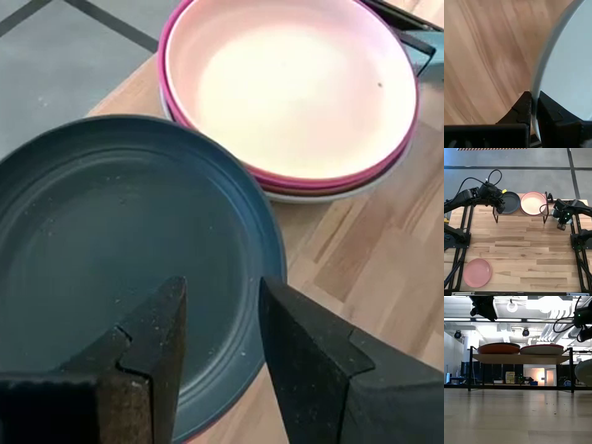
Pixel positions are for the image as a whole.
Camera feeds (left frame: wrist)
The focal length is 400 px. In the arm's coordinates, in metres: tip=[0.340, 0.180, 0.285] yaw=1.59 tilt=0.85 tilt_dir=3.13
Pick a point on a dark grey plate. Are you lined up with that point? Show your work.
Dark grey plate: pixel (104, 248)
Going straight down, the gripper lands at: (204, 367)
Gap right in the image ≈ -0.061 m
Gap up in the image ≈ 0.070 m
Image right, in the arm's axes = (cos(yaw), sin(yaw)) = (cos(1.59), sin(1.59)) = (-0.019, 1.000)
Image up, in the arm's axes = (-sin(yaw), cos(yaw)) = (-1.000, -0.019)
Move = gap right × image right + gap up × image up = -0.061 × (-0.019, 1.000) + 0.070 × (-1.000, -0.019) = (-0.069, -0.062) m
Target = tip + move = (0.340, 0.180) + (-0.069, -0.062) = (0.271, 0.118) m
Length of the move = √((-0.069)² + (-0.062)²) = 0.093 m
Lined up (within 0.02 m)? 0.093 ≥ 0.02, so no
